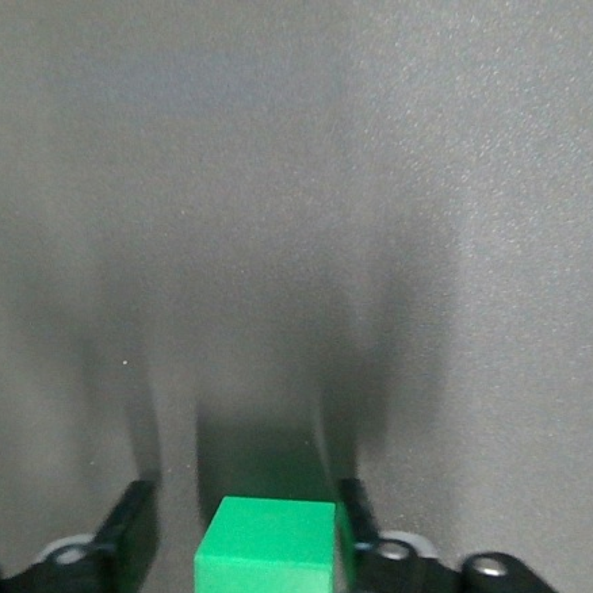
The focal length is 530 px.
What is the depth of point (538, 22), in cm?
13.5
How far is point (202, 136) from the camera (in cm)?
15.0
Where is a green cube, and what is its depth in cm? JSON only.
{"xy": [266, 551], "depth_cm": 13.3}
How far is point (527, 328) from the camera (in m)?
0.15
